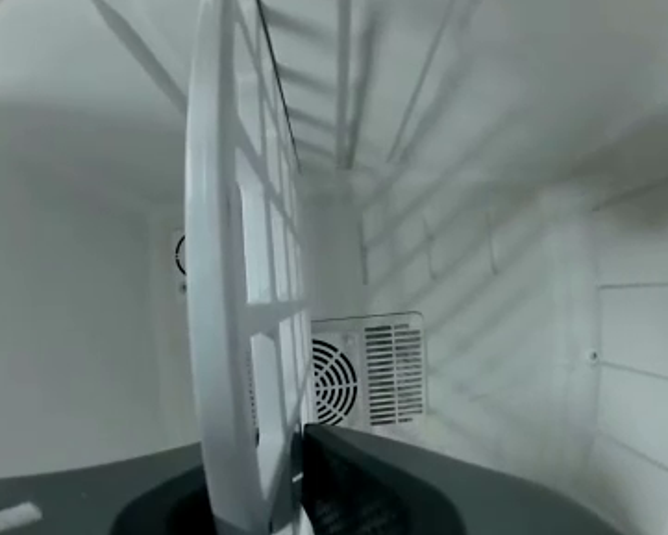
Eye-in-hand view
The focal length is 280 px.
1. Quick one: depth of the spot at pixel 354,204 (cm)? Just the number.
23.4
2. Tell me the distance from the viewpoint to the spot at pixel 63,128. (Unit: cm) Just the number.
10.2
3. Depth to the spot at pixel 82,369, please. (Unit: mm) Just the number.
132
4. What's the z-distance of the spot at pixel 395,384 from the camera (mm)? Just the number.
221
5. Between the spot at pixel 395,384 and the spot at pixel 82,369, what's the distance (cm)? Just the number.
23.5
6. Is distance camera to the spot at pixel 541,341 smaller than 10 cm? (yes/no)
no
